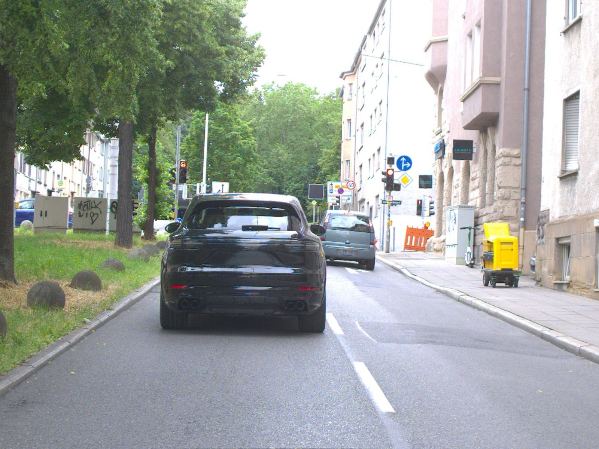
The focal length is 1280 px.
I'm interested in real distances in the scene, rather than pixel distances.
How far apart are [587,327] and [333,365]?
7.47 m

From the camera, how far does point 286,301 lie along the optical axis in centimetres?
1430

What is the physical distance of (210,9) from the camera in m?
30.6

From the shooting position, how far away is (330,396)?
10.3m

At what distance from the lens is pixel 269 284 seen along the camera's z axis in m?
14.3

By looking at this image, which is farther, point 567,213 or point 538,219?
point 538,219

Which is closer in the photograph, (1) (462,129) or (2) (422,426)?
(2) (422,426)

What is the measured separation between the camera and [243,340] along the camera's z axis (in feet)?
47.2

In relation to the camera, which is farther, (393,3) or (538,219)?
(393,3)

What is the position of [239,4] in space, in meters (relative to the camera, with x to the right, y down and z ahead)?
(-1.66, -6.04, 35.41)

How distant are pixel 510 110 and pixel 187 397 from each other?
26.7 metres

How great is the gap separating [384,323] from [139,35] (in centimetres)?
645

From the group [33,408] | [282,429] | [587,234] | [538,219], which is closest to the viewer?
[282,429]

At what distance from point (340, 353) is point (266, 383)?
8.64 feet

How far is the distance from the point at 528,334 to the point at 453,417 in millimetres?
9142

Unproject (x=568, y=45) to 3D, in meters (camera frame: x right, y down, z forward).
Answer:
(6.02, -3.99, 28.77)

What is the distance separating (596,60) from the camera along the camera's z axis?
1034 inches

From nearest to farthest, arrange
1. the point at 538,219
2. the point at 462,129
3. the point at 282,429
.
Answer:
the point at 282,429 → the point at 538,219 → the point at 462,129

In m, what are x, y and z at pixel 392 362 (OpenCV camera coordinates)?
(0.95, 1.40, 13.14)

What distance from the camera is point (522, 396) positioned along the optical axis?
445 inches

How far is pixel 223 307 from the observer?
1439 cm

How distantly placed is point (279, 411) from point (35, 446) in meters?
2.20

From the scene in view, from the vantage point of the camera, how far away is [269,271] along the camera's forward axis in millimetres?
14304
